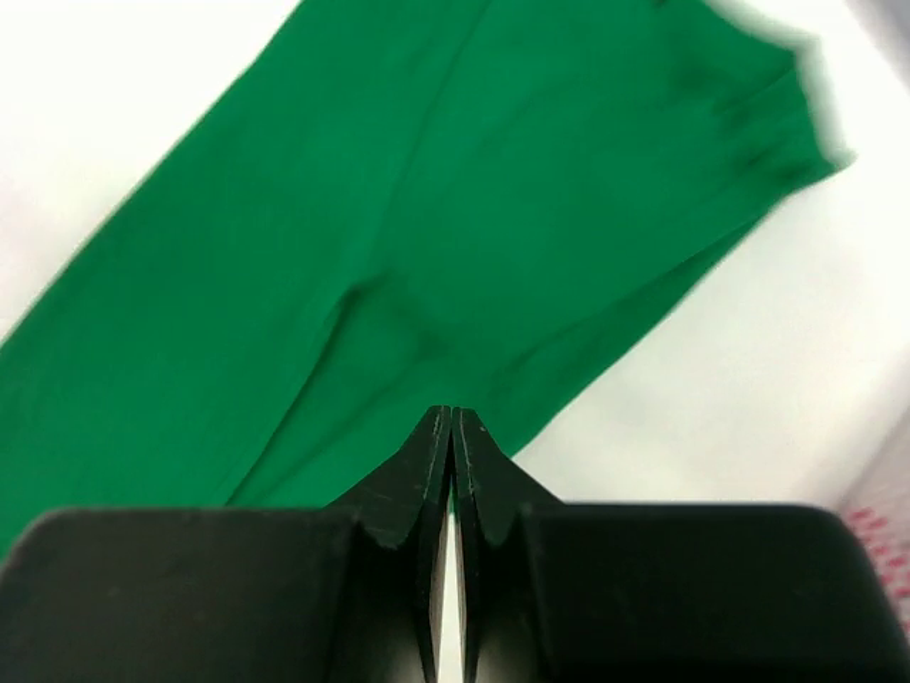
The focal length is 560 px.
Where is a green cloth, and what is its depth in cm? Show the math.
Pixel: (444, 199)
Edges: (48, 290), (814, 181)
Size in pixels = √((814 - 48)² + (290 - 181)²) = 774 px
Real size ≈ 39.2 cm
Depth = focal length × real size / size in pixels = 560 × 39.2 / 774 = 28.4 cm
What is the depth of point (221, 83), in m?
0.26
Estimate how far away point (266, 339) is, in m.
0.28
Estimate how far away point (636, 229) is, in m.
0.29
